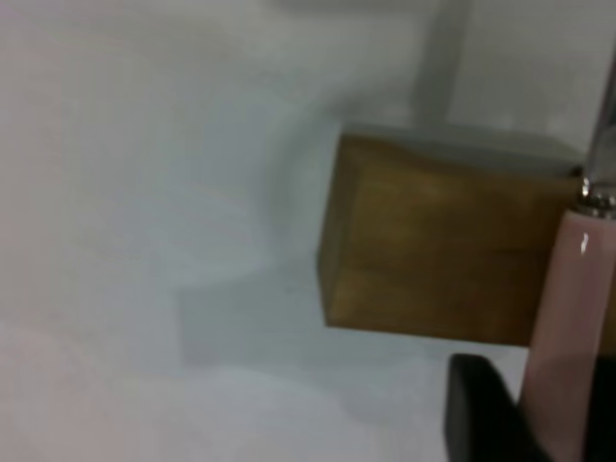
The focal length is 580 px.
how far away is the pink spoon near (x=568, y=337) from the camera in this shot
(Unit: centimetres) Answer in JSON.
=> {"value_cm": 11.0}
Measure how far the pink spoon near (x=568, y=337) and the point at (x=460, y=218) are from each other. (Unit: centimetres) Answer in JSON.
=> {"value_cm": 3.0}
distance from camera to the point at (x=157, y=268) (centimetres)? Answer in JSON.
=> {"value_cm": 14.8}
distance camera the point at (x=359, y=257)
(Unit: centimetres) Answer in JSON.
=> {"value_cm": 11.9}
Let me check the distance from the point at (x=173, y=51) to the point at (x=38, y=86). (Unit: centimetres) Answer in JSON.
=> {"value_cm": 3.1}
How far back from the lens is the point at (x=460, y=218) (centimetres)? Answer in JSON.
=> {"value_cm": 11.7}
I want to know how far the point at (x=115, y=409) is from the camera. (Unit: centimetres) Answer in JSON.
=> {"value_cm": 16.3}
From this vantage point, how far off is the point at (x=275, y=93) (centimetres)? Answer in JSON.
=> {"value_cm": 13.4}
